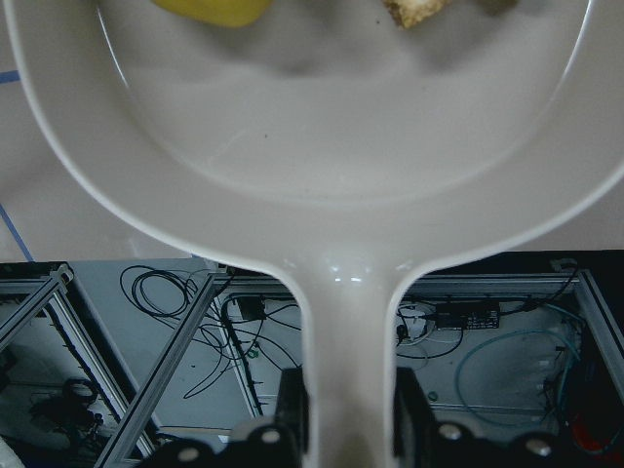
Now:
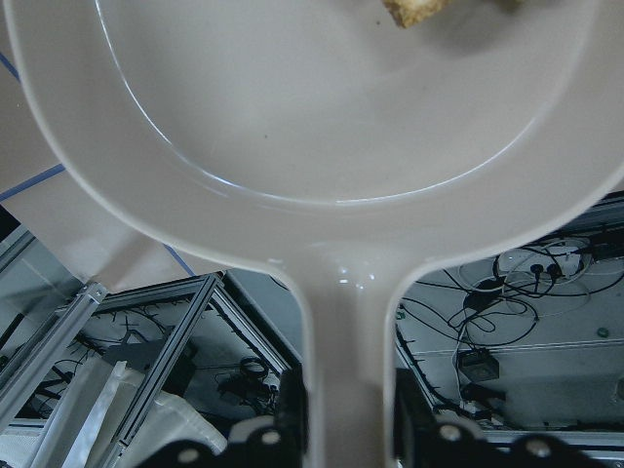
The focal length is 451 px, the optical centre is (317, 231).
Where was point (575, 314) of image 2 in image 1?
hidden
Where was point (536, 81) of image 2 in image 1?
[422, 102]
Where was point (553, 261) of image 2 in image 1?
[402, 322]
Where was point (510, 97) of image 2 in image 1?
[397, 111]
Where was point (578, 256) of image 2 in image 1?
[424, 321]
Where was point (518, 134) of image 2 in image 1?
[398, 145]
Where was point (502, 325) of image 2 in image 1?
hidden
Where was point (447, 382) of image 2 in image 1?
hidden
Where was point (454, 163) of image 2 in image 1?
[337, 158]
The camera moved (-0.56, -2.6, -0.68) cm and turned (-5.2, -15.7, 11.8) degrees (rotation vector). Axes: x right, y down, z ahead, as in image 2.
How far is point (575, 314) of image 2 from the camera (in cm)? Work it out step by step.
In image 1: hidden, so can't triangulate
Depth ~ 149.4 cm
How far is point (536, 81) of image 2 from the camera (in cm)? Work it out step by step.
In image 1: (422, 102)
Lens distortion: small
Without the rotation = (422, 102) rotated by (5.2, 15.7, -11.8) degrees = (532, 5)
Disparity in y = 5 - 81 = -76 px
Pixels from centre = 5 - 231 = -226 px
Depth = (focal length * move down - pixels from centre * move ahead) / disparity = (451 * (-2.6) - (-226) * (-0.68)) / (-76) = (-1172.6 - 153.68) / (-76) = -1326.28 / (-76) = 17.5 cm
